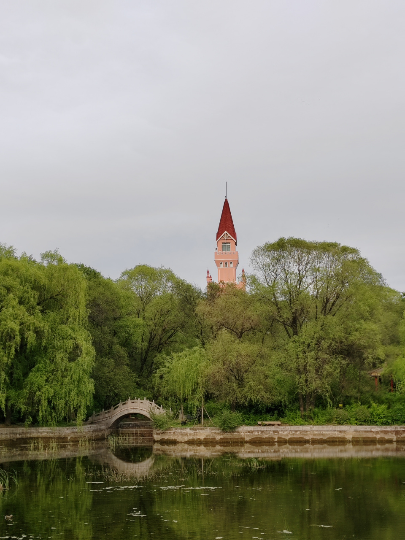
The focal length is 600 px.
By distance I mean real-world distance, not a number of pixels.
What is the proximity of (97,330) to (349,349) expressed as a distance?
17.3 meters

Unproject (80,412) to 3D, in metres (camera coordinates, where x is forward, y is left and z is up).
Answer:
(35.28, 7.22, -8.44)

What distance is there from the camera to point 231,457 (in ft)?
97.2

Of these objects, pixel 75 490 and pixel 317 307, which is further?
pixel 317 307

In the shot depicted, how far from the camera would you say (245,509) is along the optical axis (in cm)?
1720

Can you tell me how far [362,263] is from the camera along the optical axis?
132ft

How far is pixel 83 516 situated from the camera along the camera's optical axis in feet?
54.1

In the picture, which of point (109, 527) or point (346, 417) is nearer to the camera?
point (109, 527)

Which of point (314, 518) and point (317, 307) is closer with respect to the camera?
point (314, 518)

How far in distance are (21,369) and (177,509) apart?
19.9 m

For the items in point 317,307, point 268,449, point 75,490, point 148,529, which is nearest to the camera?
point 148,529

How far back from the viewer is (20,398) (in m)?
33.3

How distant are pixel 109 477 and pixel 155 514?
6.79 metres

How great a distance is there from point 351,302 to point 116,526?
27.3 metres

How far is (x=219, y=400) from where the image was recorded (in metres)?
39.3

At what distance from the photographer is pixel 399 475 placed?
2297 centimetres

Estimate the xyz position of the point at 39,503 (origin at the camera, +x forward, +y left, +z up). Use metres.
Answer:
(18.27, 4.99, -7.16)

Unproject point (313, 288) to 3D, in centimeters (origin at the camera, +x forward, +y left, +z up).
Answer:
(3941, -731, -121)

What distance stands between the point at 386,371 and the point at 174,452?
48.3 ft

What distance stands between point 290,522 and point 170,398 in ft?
83.1

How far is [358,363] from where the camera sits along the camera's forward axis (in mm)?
38312

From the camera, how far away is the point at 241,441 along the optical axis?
36312mm

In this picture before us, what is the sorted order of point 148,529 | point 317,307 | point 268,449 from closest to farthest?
point 148,529
point 268,449
point 317,307
